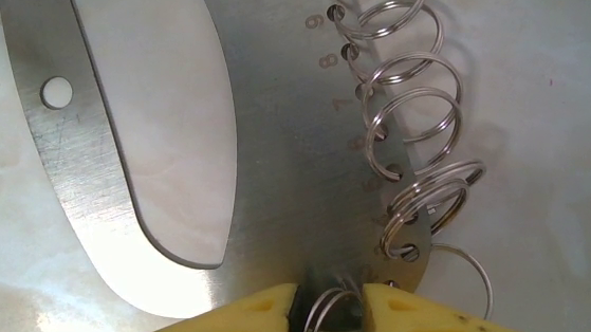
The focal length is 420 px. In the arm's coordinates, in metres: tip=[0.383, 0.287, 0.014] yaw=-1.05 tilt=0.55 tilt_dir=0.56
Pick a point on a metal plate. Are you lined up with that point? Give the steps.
Metal plate: at (310, 208)
Where the gripper would land: (332, 303)
Offset right in the image ≈ -0.005 m
Offset up in the image ≈ 0.021 m
Image right, in the arm's axes = (cos(yaw), sin(yaw)) = (cos(-1.05), sin(-1.05)) = (0.498, -0.867)
Image up, in the arm's axes = (-sin(yaw), cos(yaw)) = (0.867, 0.498)
Move = offset right × image right + offset up × image up = -0.005 × (0.498, -0.867) + 0.021 × (0.867, 0.498) = (0.016, 0.015) m
Goal = tip + move = (0.383, 0.287) + (0.016, 0.015) = (0.399, 0.302) m
Length of the move = √(0.016² + 0.015²) = 0.022 m
Lined up (within 0.02 m)? 0.022 ≥ 0.02, so no
